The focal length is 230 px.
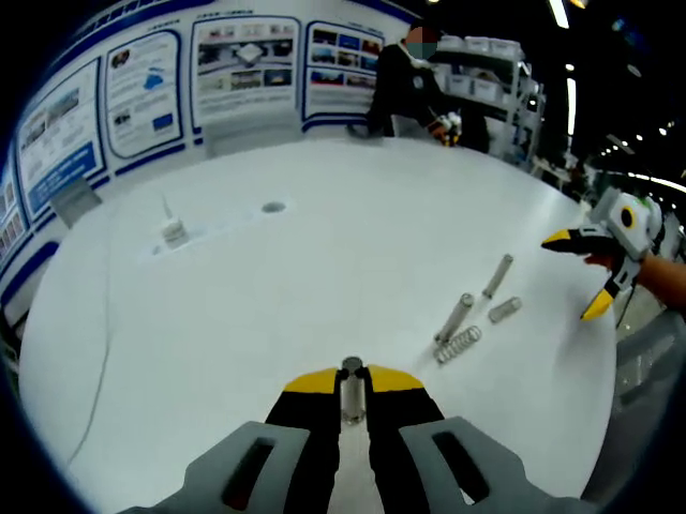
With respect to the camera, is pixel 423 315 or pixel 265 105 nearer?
pixel 423 315

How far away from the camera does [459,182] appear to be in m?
0.565

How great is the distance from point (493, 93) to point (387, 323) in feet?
8.461

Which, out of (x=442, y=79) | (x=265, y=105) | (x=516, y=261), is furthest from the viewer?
(x=442, y=79)

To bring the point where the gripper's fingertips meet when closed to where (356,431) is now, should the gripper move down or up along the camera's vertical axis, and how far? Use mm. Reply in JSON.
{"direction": "down", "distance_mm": 59}

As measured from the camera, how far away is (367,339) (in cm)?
18.7

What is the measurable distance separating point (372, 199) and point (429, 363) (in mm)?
311

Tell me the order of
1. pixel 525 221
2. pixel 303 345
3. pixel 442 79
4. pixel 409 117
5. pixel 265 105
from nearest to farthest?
pixel 303 345 → pixel 525 221 → pixel 409 117 → pixel 265 105 → pixel 442 79

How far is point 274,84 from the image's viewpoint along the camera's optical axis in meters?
1.420

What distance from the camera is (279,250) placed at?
275 mm

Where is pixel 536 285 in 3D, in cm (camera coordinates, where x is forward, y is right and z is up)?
(24.8, 28.1, -3.4)

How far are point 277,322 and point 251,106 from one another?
1980mm

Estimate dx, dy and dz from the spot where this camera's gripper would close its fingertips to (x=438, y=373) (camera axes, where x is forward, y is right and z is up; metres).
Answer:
(0.047, 0.073, -0.034)

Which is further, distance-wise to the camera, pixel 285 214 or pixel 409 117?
pixel 409 117

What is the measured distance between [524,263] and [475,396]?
0.841 ft

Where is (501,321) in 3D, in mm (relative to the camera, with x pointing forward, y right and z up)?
(202, 170, -66)

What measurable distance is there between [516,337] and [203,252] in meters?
0.396

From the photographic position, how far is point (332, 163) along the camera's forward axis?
0.590 metres

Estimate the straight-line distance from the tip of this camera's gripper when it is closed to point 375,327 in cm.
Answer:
8.6

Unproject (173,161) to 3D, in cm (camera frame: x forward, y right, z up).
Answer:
(130.3, -140.0, 81.6)

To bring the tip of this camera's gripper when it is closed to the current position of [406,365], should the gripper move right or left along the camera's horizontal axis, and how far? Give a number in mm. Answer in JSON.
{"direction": "right", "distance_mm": 46}

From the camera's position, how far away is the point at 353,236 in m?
0.309

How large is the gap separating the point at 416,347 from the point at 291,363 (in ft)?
0.350

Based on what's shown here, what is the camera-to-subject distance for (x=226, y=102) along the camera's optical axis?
1296mm

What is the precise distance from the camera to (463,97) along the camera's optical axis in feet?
5.584

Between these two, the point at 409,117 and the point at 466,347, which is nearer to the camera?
the point at 466,347

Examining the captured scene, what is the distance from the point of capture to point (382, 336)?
19.1 centimetres
